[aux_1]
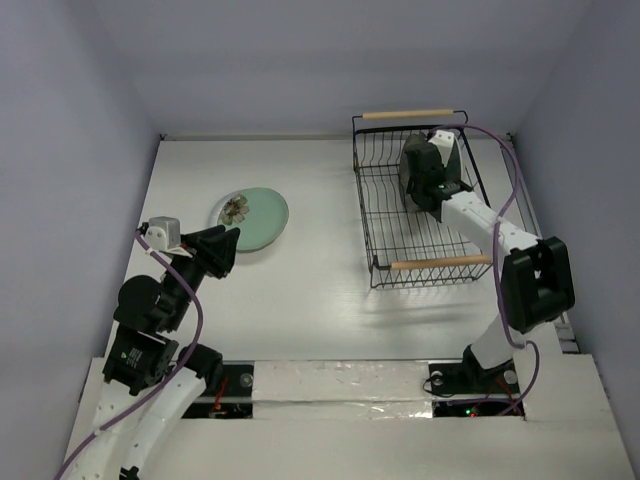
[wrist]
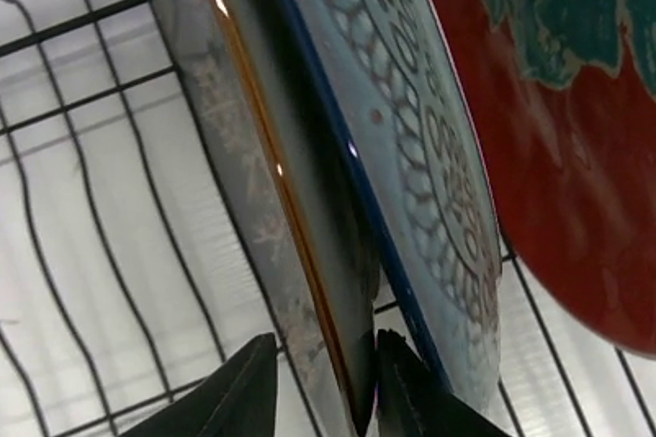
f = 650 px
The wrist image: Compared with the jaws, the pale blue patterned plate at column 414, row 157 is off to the right.
